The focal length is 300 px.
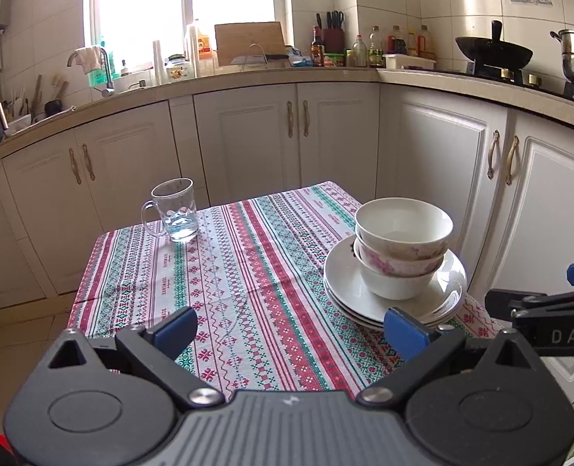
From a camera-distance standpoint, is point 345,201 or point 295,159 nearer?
point 345,201

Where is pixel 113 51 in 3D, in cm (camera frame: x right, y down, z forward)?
(-89.7, -94.8, 110.6)

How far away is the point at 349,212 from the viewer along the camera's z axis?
561 millimetres

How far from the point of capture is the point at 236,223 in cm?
56.4

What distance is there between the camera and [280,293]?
387mm

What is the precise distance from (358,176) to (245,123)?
56.1cm

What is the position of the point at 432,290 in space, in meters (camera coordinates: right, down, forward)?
(0.181, 0.071, 0.329)

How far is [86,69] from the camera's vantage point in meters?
0.911

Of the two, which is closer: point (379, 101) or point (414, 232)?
point (414, 232)

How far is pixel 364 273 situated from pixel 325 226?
21.5cm

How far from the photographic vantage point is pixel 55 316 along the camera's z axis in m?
1.059

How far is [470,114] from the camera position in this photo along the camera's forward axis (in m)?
0.698

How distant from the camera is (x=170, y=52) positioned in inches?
45.91

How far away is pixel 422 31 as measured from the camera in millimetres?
1178

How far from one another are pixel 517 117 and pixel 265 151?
0.878 metres

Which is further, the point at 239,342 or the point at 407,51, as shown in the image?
the point at 407,51

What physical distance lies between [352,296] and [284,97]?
35.17 inches
